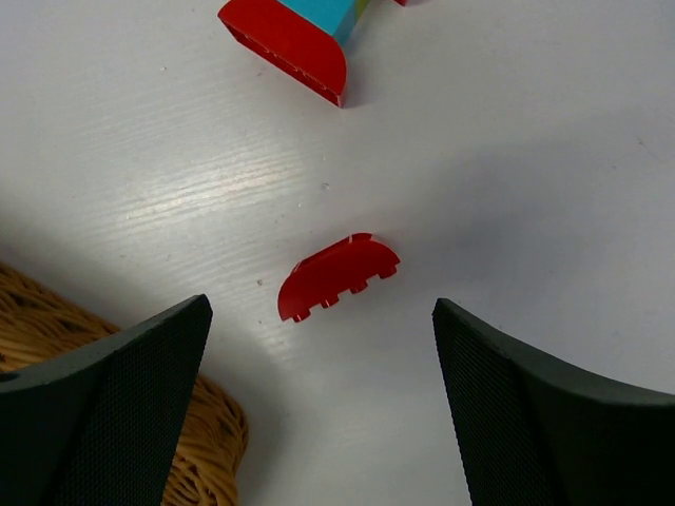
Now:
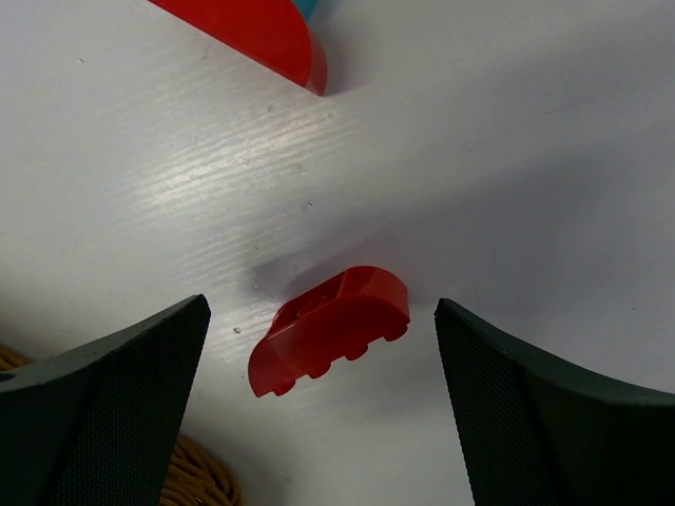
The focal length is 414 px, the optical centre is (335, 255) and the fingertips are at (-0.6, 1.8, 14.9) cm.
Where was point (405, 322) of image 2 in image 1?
[396, 263]
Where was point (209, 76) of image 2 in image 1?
[261, 87]
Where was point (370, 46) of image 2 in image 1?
[378, 79]
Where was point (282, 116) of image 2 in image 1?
[312, 119]
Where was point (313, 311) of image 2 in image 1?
[327, 255]
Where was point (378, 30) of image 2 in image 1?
[384, 68]
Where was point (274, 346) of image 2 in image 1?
[296, 281]
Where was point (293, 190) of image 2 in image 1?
[315, 173]
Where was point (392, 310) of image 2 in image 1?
[386, 251]
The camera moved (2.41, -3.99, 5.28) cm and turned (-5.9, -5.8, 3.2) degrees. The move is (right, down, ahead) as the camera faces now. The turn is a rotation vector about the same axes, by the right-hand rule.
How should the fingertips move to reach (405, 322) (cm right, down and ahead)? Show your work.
In image 1: (396, 263)
Lens distortion: small
With the camera's turn undone = (396, 263) rotated by (5.9, 5.8, -3.2) degrees = (439, 215)
Disparity in y = 215 - 322 = -107 px
Pixels from centre = 215 - 255 = -40 px
Depth = (focal length · move down - pixels from centre · move ahead) / disparity = (414 · (-3.99) - (-40) · 5.28) / (-107) = (-1651.86 - (-211.2)) / (-107) = -1440.66 / (-107) = 13.5 cm
Right of the camera = (x - centre x) · depth / focal length = (405 - 335) · 13.5 / 414 = 2.3 cm
Down from the camera = (y - centre y) · depth / focal length = (322 - 255) · 13.5 / 414 = 2.2 cm
From the fingertips = (right, down, depth) - fingertips = (2.3, 2.2, 13.5) - (-0.6, 1.8, 14.9) = (2.9, 0.4, -1.4) cm
Is that point where the fingertips would close? maybe
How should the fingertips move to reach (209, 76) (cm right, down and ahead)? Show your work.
In image 1: (261, 87)
Lens distortion: small
With the camera's turn undone = (261, 87) rotated by (5.9, 5.8, -3.2) degrees = (290, 41)
Disparity in x = 290 - 209 = 81 px
Pixels from centre = 290 - 335 = -45 px
Depth = (focal length · move right - pixels from centre · move ahead) / disparity = (414 · 2.41 - (-45) · 5.28) / 81 = (997.74 - (-237.6)) / 81 = 1235.34 / 81 = 15.3 cm
Right of the camera = (x - centre x) · depth / focal length = (209 - 335) · 15.3 / 414 = -4.7 cm
Down from the camera = (y - centre y) · depth / focal length = (76 - 255) · 15.3 / 414 = -6.6 cm
From the fingertips = (right, down, depth) - fingertips = (-4.7, -6.6, 15.3) - (-0.6, 1.8, 14.9) = (-4.1, -8.4, 0.4) cm
Is that point where the fingertips would close? no
